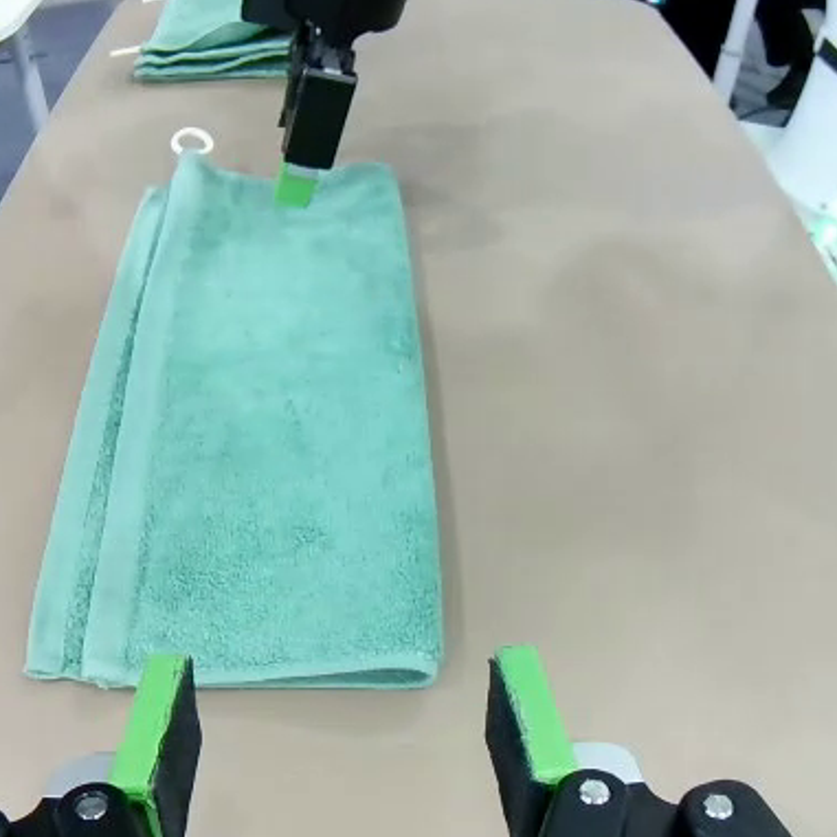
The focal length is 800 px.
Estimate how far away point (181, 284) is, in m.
0.465
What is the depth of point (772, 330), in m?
0.443
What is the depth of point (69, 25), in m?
2.730
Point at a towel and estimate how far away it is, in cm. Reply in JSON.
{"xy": [244, 517], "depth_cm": 37.0}
